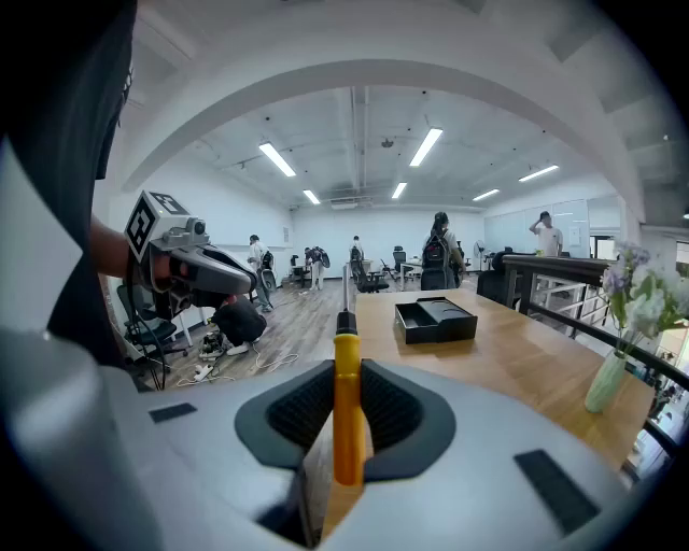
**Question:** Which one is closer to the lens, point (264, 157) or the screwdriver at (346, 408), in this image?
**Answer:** The screwdriver at (346, 408).

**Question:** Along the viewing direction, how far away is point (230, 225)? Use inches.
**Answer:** Roughly 123.2 in.

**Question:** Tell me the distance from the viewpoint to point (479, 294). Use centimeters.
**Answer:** Roughly 102.4 cm.

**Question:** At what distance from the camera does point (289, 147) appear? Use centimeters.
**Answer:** Roughly 268.3 cm.

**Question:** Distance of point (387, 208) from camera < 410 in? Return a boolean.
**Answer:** True

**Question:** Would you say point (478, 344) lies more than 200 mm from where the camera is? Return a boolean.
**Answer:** True

